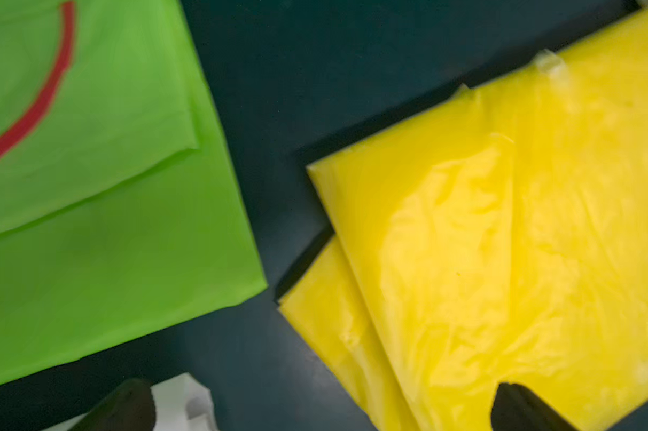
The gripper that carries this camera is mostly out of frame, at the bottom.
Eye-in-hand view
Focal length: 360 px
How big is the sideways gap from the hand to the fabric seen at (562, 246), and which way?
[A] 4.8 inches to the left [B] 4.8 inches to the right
B
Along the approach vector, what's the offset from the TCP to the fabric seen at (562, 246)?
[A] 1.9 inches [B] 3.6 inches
B
